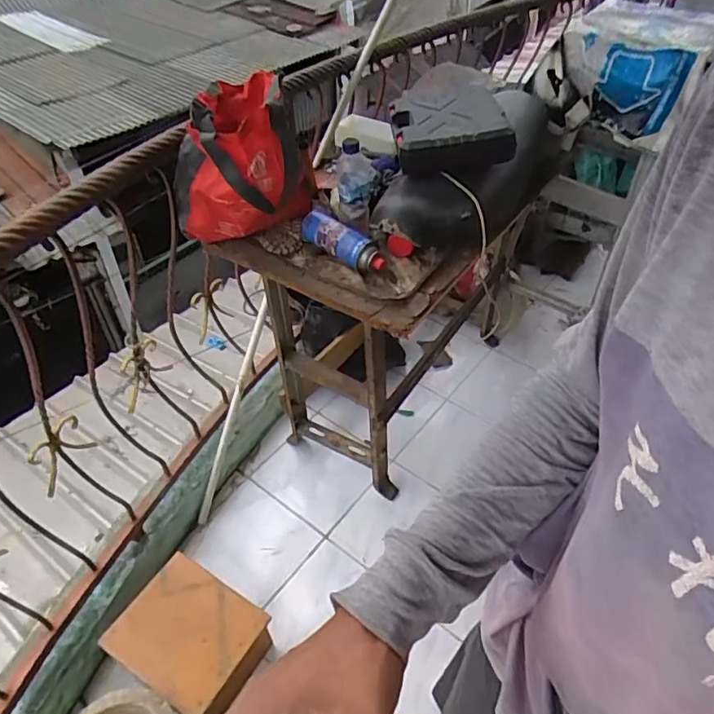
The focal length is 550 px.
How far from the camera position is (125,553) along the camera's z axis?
4.365ft

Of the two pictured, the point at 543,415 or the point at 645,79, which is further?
the point at 645,79

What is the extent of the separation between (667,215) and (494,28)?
92.27 inches

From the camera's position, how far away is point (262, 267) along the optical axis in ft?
3.630

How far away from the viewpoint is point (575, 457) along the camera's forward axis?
1.245 ft

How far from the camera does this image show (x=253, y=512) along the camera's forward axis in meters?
1.575

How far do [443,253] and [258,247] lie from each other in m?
0.380

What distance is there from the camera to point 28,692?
45.27 inches

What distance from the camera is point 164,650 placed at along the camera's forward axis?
1185 mm

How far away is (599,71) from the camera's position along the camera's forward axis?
4.658ft

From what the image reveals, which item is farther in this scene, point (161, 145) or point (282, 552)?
point (282, 552)

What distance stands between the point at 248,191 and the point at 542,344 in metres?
1.333

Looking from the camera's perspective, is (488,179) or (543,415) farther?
(488,179)

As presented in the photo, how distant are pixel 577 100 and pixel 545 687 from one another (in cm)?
149.5

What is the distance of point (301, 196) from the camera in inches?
45.45

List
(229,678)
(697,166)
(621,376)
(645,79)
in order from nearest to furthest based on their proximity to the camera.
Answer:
(697,166) < (621,376) < (229,678) < (645,79)

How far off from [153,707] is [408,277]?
3.210 feet

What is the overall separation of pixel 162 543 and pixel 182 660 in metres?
0.305

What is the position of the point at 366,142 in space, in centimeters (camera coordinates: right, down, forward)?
(2.5, -55.2, 137.9)

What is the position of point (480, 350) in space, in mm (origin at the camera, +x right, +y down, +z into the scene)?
(449, -24, 1961)

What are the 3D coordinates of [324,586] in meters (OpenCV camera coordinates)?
(-0.078, 0.568, 1.383)

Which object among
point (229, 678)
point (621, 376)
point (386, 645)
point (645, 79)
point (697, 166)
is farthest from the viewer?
point (645, 79)

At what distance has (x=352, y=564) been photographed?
142.2 cm
